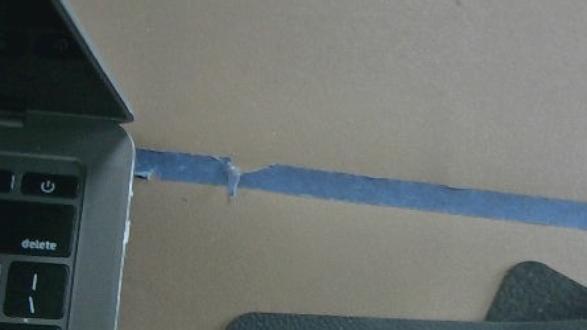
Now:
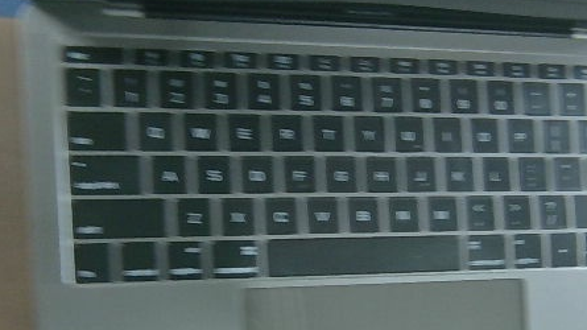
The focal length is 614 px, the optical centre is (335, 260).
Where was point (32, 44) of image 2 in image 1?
out of view
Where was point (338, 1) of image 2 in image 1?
out of view
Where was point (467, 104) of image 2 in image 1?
out of view
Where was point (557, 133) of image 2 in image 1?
out of view
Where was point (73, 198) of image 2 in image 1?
out of view
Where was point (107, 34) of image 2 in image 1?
out of view
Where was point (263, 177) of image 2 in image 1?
out of view
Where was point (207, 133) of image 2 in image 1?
out of view
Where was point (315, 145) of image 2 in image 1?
out of view
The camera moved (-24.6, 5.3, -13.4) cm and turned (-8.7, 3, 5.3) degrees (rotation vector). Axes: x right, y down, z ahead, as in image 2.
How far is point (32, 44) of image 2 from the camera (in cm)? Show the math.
Match in image 1: out of view, so can't triangulate
Estimated depth ≈ 26.1 cm
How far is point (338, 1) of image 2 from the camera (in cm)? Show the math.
Match in image 1: out of view, so can't triangulate
Estimated depth ≈ 28.4 cm
